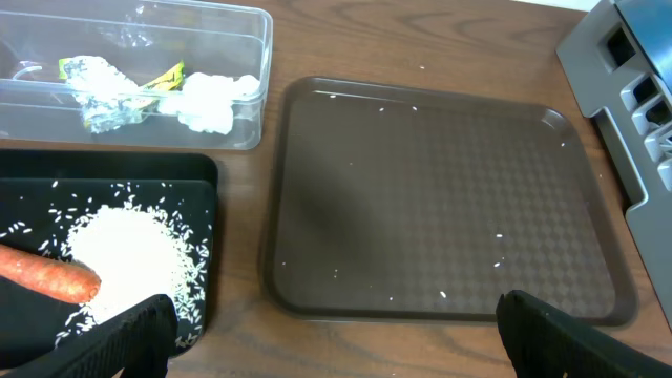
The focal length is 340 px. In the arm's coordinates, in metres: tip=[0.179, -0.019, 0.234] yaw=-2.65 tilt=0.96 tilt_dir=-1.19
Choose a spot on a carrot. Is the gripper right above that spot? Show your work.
Carrot: at (57, 278)
Spot straight below the gripper: (292, 353)
Offset right in the picture: about -0.205 m
Offset up in the picture: about 0.053 m
Picture right, in the arm's axes = (cos(yaw), sin(yaw)) = (cos(-2.65), sin(-2.65)) = (-0.882, -0.472)
Picture up, in the arm's axes = (-sin(yaw), cos(yaw)) = (0.472, -0.882)
Move = offset right * picture right + offset up * picture up = -0.205 * (-0.882, -0.472) + 0.053 * (0.472, -0.882) = (0.206, 0.050) m
Goal = tip + move = (0.179, -0.019) + (0.206, 0.050) = (0.385, 0.031) m
Length of the move = sqrt(0.206^2 + 0.050^2) = 0.212 m
Lined up (within 0.02 m)? 0.212 >= 0.02, so no
